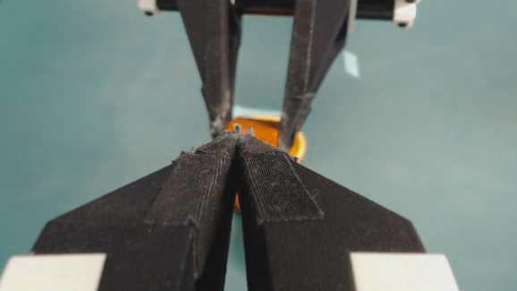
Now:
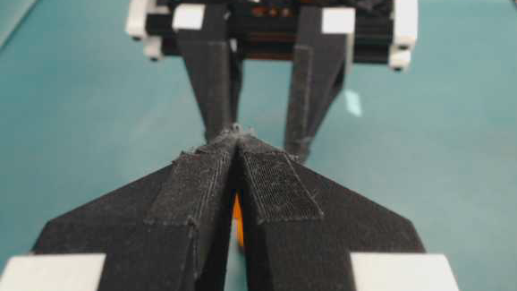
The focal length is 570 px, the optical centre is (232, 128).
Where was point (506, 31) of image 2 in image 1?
out of view
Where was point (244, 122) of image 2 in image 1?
[243, 78]
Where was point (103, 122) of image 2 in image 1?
[98, 78]
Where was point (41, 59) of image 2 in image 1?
[34, 15]
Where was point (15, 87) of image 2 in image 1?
[7, 43]
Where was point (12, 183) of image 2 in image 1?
[6, 139]
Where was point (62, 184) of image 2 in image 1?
[57, 140]
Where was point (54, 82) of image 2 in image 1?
[47, 39]
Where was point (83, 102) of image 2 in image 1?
[77, 59]
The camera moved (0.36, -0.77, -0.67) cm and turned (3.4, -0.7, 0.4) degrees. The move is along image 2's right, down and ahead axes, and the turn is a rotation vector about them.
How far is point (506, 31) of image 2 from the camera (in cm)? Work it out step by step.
Match in image 1: out of view, so can't triangulate
Depth by eye ≈ 72.3 cm
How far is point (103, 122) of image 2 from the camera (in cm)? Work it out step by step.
Match in image 1: (98, 78)
Lens distortion: small
Corrected for the turn = (98, 78) rotated by (-3.4, 0.7, -0.4) degrees = (106, 113)
Parallax in y = 113 - 122 = -9 px, too small to triangulate
Depth by eye ≈ 55.1 cm
